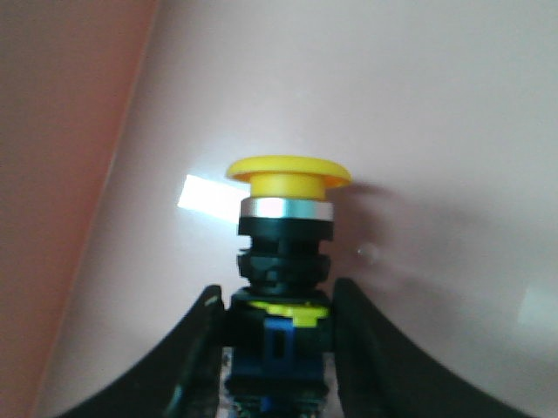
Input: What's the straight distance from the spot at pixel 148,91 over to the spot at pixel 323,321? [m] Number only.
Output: 0.127
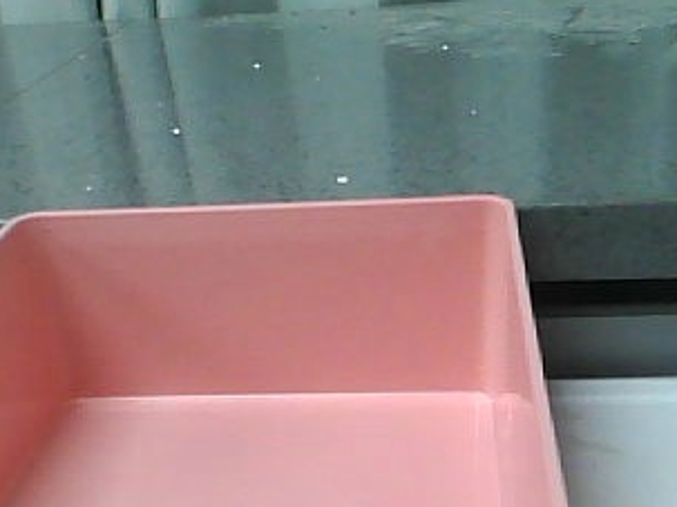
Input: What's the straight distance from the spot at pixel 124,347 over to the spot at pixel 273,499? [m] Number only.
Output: 0.127
